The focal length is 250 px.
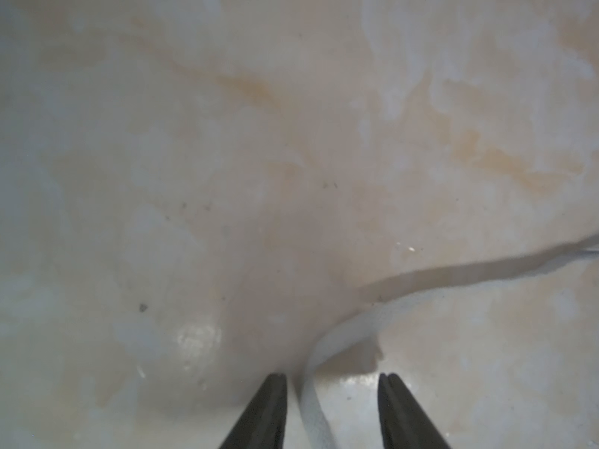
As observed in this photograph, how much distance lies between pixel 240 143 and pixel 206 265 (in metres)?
0.039

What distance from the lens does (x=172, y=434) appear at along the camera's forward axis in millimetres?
92

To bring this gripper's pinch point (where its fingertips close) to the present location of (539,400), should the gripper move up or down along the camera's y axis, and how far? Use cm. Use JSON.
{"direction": "down", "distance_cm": 2.5}

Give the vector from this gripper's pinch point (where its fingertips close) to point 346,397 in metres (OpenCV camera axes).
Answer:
(0.009, 0.010, 0.004)

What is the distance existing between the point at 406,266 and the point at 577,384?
0.114 metres

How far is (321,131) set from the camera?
0.086m

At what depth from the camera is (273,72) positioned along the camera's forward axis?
0.274 feet

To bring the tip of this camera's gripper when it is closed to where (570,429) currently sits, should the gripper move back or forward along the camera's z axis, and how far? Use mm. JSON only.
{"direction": "forward", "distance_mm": 18}

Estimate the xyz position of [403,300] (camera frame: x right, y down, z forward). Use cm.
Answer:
(4.1, 2.8, 9.4)

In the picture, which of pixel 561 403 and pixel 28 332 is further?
pixel 561 403

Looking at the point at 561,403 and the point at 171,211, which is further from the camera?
the point at 561,403

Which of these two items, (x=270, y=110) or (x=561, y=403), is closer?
(x=270, y=110)

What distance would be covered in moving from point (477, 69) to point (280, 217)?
0.087m

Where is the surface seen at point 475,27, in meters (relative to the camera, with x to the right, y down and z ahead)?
(0.062, -0.065, 0.086)

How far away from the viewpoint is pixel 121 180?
0.274 feet

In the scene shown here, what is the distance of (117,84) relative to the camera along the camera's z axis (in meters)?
0.081

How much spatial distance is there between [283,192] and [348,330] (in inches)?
2.13

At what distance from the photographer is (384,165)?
89 millimetres

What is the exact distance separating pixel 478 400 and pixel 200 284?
0.128 metres

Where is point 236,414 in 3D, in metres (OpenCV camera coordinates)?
(-0.023, 0.066, 0.093)

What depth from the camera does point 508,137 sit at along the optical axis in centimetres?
9.1

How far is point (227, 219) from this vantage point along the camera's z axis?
3.42 inches

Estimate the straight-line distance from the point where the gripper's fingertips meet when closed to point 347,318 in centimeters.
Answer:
2.3

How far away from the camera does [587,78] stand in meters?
0.091

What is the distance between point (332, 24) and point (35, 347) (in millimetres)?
134
